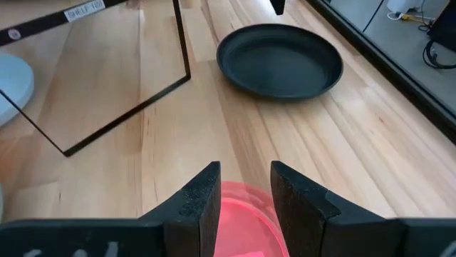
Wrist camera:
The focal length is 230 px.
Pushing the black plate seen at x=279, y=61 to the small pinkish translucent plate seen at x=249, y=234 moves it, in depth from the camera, closer
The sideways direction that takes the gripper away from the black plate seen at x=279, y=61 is left.
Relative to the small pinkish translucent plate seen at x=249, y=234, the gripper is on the left.
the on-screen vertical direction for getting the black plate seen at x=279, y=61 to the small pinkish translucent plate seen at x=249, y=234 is down
